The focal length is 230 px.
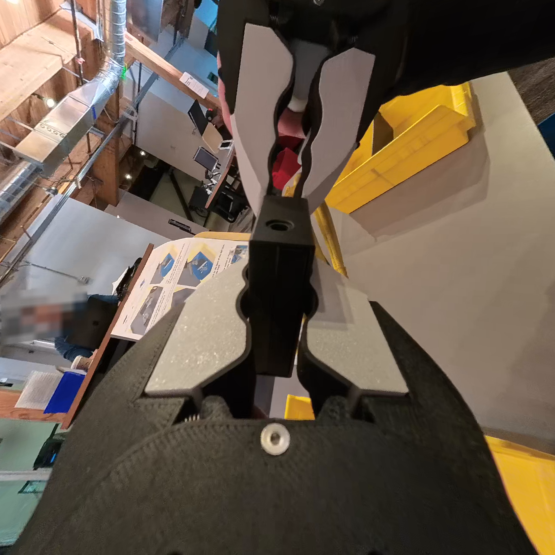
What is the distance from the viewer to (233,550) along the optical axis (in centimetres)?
3.6

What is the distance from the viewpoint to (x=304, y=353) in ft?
0.236

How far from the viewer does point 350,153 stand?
0.126 m

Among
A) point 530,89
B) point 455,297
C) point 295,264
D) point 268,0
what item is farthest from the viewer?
point 530,89

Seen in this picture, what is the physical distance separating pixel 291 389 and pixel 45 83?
5203 millimetres

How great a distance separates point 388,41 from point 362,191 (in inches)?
16.90

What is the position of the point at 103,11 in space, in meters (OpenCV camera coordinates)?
(-2.239, -3.435, 3.003)

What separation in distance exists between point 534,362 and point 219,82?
0.386m

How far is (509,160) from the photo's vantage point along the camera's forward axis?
32.9 centimetres

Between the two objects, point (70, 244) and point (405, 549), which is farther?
point (70, 244)

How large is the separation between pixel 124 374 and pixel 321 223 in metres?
0.144

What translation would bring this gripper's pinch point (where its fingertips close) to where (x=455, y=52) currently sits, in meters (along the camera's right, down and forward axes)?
(0.150, -0.180, 0.054)

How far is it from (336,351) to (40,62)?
15.658ft

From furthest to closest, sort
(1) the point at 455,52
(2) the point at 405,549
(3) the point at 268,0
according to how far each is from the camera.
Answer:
(1) the point at 455,52 > (3) the point at 268,0 > (2) the point at 405,549

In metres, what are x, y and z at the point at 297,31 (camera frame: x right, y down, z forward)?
(0.011, -0.131, 0.124)

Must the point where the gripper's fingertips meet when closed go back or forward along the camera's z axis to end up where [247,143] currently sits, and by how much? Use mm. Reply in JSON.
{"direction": "back", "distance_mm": 21}

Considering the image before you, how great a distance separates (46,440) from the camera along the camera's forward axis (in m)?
3.846

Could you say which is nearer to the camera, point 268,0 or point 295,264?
point 295,264

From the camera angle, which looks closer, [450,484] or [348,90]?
[450,484]

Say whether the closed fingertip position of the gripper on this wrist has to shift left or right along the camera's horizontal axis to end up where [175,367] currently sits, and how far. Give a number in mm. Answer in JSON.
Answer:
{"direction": "left", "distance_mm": 30}

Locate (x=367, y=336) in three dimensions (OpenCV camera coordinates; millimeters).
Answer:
(30, 20, 77)

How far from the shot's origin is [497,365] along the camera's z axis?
26.4 cm

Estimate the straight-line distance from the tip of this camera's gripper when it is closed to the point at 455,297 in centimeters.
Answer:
31.0

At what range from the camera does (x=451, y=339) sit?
0.311m

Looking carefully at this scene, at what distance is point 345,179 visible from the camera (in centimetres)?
49.2

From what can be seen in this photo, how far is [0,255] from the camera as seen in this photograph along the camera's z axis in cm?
308.7

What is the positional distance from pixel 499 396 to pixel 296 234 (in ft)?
1.060
